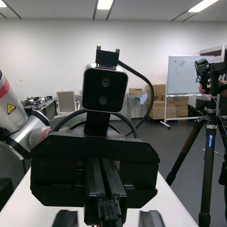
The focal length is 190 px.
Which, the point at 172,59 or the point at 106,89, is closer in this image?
the point at 106,89

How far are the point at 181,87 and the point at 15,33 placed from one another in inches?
162.57

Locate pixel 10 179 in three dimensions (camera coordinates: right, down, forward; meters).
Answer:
(-1.120, 0.720, 1.939)

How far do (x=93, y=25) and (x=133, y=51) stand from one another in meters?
1.130

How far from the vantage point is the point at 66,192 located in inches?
6.19

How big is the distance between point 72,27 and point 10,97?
4675 millimetres

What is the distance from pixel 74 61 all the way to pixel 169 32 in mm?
2517

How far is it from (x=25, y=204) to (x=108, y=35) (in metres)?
4.566

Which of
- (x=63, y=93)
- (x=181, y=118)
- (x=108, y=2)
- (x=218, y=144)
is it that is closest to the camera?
(x=218, y=144)

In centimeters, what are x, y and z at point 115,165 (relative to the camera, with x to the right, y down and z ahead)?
(0.2, 4.4, 15.4)

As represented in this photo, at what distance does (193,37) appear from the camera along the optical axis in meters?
4.925

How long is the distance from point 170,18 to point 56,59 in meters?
3.000

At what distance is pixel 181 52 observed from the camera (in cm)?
490.5

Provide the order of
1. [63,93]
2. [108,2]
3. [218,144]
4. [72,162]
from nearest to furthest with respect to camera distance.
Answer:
1. [72,162]
2. [218,144]
3. [108,2]
4. [63,93]

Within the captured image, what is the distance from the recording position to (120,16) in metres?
4.551

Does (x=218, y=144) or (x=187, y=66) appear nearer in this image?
(x=218, y=144)

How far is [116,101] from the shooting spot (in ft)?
0.595

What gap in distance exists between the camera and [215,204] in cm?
181.1

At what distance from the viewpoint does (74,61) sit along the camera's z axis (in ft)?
15.149

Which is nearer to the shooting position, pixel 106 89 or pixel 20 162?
pixel 106 89

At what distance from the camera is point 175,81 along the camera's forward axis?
444.3 centimetres

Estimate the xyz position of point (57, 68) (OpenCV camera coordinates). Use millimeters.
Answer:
(-1356, -1108, 4586)

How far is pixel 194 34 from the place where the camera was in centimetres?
492.7
